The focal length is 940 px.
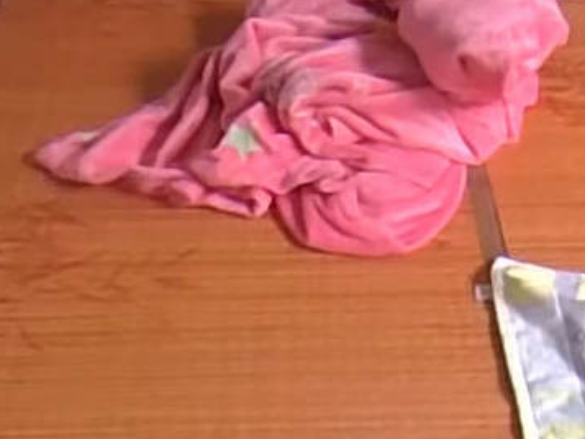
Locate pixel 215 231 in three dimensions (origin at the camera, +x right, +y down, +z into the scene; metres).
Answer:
(-0.091, 0.015, 1.117)

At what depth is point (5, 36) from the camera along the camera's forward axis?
4.600 feet

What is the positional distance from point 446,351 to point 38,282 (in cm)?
45.6

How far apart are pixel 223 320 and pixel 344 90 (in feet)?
1.063

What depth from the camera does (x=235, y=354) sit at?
3.255 feet

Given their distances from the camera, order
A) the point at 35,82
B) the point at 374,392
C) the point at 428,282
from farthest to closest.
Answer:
the point at 35,82, the point at 428,282, the point at 374,392

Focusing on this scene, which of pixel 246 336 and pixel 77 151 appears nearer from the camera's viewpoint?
pixel 246 336

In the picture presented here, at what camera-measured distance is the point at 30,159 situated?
120.4 cm

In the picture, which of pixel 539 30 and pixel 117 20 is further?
pixel 117 20

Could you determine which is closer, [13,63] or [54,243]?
[54,243]

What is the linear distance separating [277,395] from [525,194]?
17.33 inches

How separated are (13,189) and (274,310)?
14.57 inches

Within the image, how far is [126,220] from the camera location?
44.19 inches

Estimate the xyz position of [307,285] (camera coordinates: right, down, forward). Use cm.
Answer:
(1.7, 7.5, 106.1)

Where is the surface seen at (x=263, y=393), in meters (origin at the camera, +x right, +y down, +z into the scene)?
(-0.030, 0.177, 0.957)

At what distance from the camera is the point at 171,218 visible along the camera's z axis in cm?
112.6

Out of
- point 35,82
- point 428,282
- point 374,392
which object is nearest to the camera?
point 374,392

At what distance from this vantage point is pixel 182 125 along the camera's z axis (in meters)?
1.189

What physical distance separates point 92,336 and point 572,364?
0.510m

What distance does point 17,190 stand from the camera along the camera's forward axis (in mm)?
1152

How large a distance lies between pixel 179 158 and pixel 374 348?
35.9cm

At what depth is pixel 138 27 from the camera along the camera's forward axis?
1440 millimetres

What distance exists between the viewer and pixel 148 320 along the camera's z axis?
3.365ft
